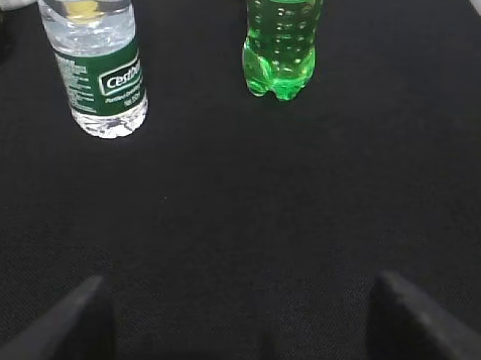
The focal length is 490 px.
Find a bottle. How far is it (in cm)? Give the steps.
Pixel: (89, 20)
Edges: (58, 64), (137, 52)
Size in the image = √((137 - 58)² + (64 - 52)²) = 80 px
True size ≈ 5.0 cm
Distance = focal length × true size / size in the image = 490 × 5.0 / 80 = 30.6 cm
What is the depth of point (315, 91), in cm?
41.3
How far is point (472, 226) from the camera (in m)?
0.334
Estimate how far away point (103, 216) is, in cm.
32.8
